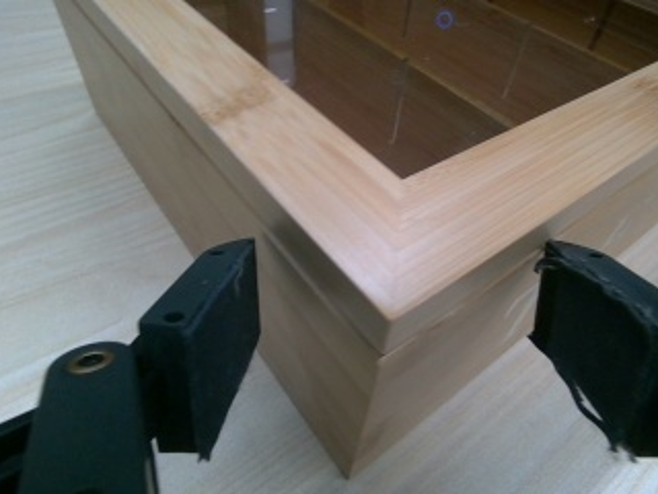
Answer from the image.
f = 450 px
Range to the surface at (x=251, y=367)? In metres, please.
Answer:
0.153 metres or so.
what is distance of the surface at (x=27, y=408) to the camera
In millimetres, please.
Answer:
I'd say 144 millimetres.
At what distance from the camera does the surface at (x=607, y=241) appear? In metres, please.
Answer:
Around 0.148 metres.
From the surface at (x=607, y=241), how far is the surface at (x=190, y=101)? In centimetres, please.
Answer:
13.9 centimetres
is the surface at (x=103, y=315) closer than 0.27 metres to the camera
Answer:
yes
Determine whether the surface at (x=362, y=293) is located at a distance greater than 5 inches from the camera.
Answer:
no
